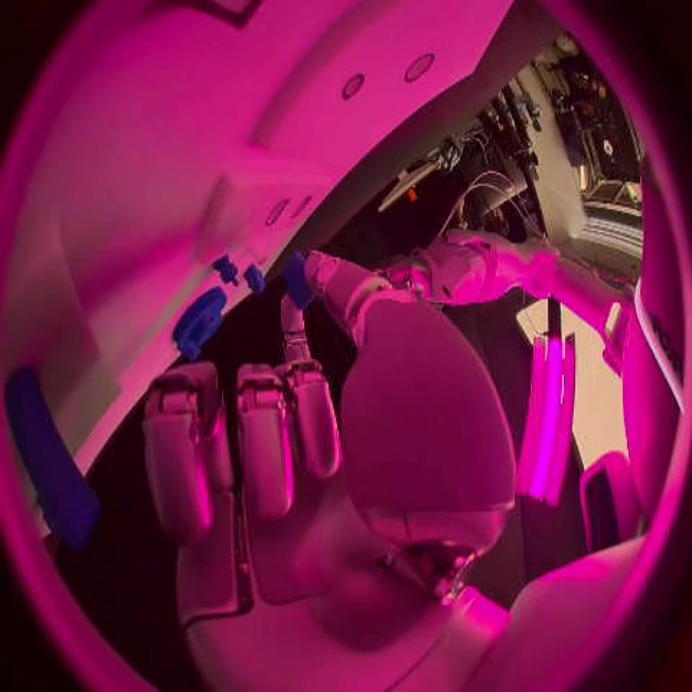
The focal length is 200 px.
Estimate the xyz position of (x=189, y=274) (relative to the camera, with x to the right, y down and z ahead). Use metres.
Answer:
(-0.096, -0.036, 0.096)

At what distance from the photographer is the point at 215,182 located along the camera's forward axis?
0.198 feet

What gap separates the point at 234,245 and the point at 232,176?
0.05 metres

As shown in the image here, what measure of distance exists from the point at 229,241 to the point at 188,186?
52 mm

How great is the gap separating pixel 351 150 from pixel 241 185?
0.340 ft

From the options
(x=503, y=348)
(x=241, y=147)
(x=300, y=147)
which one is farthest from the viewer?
(x=503, y=348)

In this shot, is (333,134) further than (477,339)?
No

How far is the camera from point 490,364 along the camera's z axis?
1540 mm

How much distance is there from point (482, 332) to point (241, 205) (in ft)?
7.72

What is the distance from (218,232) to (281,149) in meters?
0.05

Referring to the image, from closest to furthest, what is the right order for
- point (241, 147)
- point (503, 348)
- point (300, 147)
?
point (241, 147), point (300, 147), point (503, 348)

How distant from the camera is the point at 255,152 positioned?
0.06 m

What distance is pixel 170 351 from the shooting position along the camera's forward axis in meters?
0.15

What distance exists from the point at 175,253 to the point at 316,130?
0.08m

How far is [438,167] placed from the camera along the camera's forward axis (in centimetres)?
103.7

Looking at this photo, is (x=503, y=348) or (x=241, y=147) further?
(x=503, y=348)

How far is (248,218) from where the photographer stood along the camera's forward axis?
0.10m

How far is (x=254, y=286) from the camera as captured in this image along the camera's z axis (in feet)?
0.64

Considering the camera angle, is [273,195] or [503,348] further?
[503,348]

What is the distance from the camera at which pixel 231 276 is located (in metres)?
0.12

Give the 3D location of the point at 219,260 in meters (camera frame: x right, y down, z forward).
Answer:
(-0.088, -0.049, 0.117)

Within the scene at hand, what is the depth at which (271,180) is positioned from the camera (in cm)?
8.6

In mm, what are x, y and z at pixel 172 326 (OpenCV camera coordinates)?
(-137, -12, 119)
